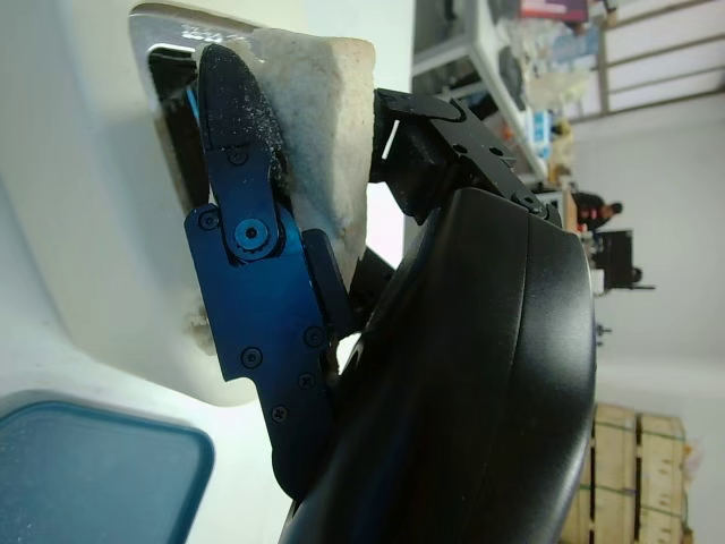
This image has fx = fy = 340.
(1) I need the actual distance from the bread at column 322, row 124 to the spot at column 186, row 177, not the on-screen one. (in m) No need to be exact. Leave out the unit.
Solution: 0.1
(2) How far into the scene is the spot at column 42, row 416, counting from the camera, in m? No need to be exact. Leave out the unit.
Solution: 0.2
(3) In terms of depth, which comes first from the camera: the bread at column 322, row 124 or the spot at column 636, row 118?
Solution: bread at column 322, row 124
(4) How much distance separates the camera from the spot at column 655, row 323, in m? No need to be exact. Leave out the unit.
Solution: 3.3
